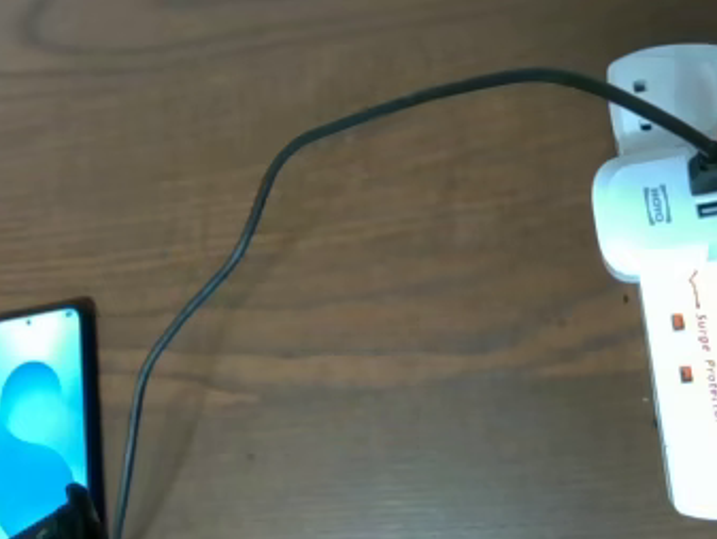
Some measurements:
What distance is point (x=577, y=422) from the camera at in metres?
0.312 metres
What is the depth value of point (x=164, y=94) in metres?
0.422 metres
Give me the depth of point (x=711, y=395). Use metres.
0.272 metres
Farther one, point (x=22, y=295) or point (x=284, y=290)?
point (x=22, y=295)
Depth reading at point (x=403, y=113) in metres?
0.368 metres
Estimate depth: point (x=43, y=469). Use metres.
0.397 metres
